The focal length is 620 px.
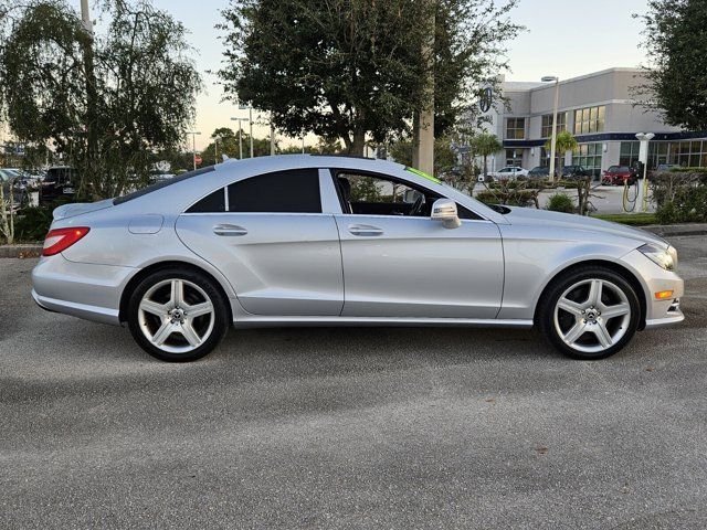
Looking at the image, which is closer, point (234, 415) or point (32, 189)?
point (234, 415)

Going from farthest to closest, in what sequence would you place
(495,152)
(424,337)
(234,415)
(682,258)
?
(495,152), (682,258), (424,337), (234,415)

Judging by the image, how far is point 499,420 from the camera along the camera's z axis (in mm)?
3715

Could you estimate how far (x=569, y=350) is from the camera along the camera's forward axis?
15.4 feet

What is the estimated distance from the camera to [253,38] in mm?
11125

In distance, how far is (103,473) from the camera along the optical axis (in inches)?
121

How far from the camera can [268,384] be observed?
14.1ft

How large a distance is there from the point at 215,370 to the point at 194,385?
326mm

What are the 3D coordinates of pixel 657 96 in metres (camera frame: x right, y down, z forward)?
(7.58, -4.20, 15.52)

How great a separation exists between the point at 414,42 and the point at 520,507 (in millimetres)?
9081

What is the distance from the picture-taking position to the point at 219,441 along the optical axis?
3.44 m

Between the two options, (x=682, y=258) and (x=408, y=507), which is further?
(x=682, y=258)

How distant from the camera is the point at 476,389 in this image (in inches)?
166

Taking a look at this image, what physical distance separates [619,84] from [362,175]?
2259 inches

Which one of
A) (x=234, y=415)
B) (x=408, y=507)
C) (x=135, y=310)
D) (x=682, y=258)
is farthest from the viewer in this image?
(x=682, y=258)

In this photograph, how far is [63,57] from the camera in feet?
33.6

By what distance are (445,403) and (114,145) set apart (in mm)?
8757

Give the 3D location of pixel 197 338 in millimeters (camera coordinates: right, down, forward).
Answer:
(-1166, 548, 4648)

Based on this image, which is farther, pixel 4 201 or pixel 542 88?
pixel 542 88

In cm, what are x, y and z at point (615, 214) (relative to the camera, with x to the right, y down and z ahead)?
(634, -122, 1507)

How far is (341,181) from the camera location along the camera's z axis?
4883 mm

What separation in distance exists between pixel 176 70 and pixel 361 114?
11.0ft

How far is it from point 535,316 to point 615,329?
0.62m
